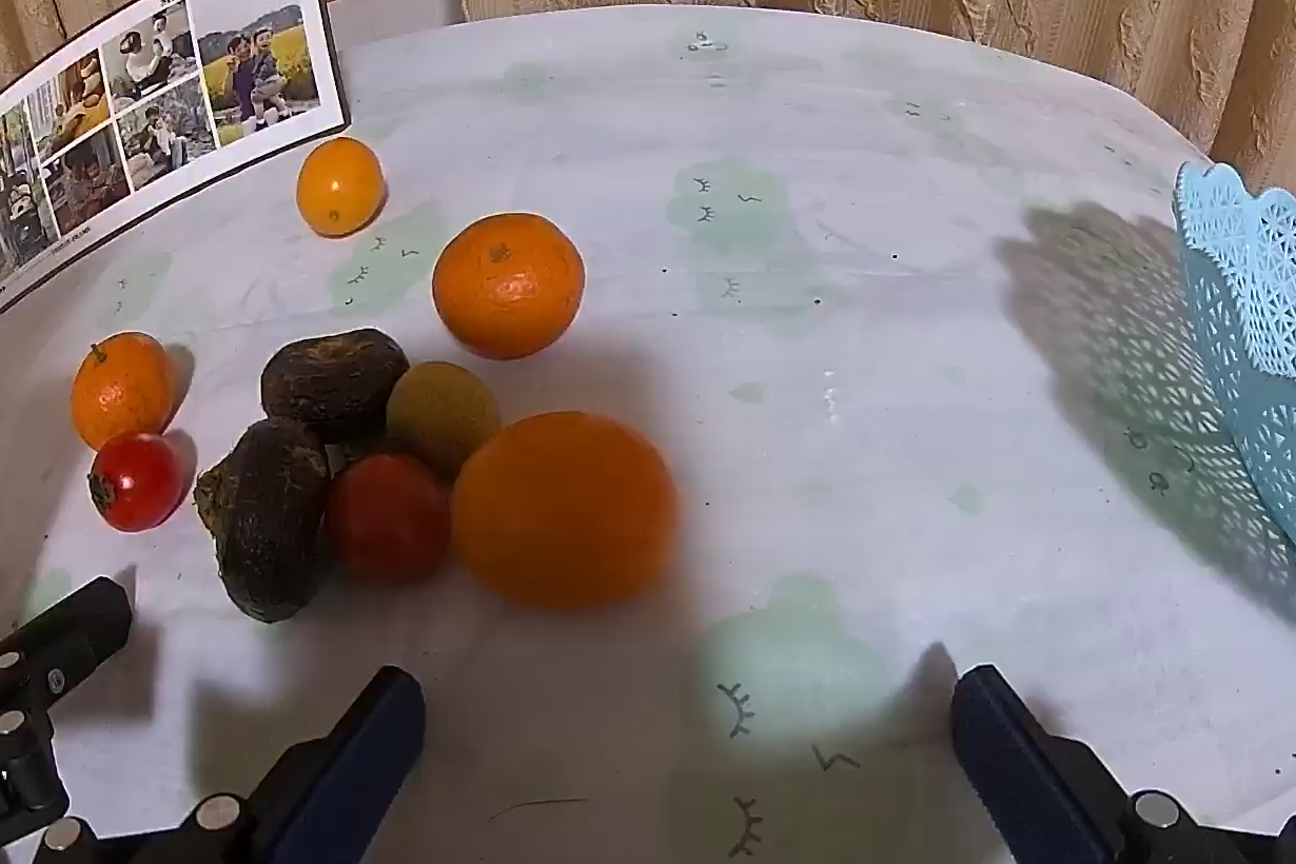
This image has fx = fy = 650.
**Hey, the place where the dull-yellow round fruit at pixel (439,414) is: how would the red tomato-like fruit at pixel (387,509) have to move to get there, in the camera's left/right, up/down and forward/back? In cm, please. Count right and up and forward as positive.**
0.5, 2.0, 1.5

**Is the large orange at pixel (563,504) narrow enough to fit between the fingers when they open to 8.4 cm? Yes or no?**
Yes.

